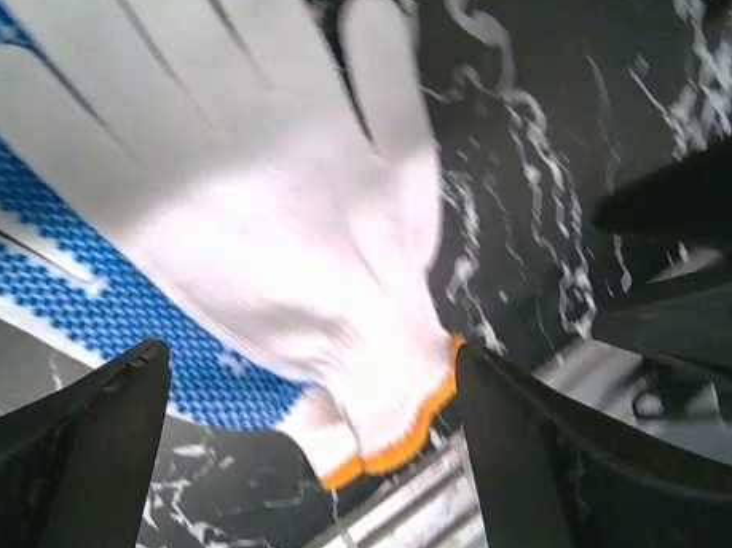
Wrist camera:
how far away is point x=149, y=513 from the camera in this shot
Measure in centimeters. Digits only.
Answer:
23.8
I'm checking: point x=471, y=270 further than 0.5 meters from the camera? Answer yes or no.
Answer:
no
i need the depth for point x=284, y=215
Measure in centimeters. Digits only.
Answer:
22.3
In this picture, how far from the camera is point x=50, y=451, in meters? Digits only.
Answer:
0.081
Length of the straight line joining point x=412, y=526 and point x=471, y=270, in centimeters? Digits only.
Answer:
13.2
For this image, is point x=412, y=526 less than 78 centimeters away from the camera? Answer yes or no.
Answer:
yes
